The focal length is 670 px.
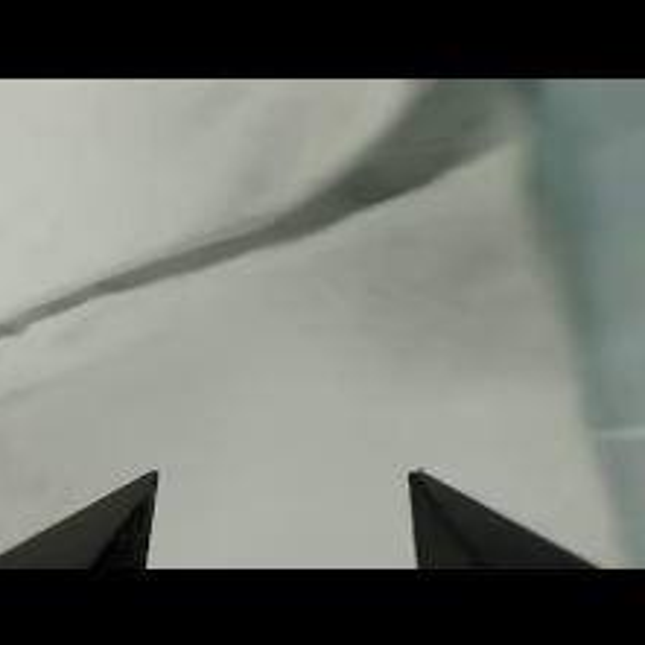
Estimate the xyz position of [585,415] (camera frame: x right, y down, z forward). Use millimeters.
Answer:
(81, 29, 213)

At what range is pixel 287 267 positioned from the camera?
26.9 centimetres

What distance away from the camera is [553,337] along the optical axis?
211 millimetres

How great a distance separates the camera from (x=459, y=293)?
22.7cm

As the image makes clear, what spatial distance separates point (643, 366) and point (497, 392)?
1.78 inches

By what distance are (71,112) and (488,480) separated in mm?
258

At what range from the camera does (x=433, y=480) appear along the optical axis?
0.189 metres

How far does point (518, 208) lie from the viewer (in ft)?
0.680

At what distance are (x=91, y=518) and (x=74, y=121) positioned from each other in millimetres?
240

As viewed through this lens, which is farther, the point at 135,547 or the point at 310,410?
the point at 310,410

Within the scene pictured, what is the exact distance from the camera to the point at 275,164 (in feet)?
0.855

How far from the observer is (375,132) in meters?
0.231

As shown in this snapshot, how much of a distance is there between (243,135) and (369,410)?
119mm

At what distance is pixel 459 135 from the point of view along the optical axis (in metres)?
0.213

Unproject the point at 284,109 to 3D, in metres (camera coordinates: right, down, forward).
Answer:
(-0.014, -0.079, 0.252)

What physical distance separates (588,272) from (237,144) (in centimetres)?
14.2

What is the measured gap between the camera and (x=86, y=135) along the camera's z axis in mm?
326

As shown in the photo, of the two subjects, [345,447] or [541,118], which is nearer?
[541,118]

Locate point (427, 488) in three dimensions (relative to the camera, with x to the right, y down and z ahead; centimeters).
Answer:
(2.8, 4.5, 18.0)

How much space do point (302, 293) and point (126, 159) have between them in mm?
115
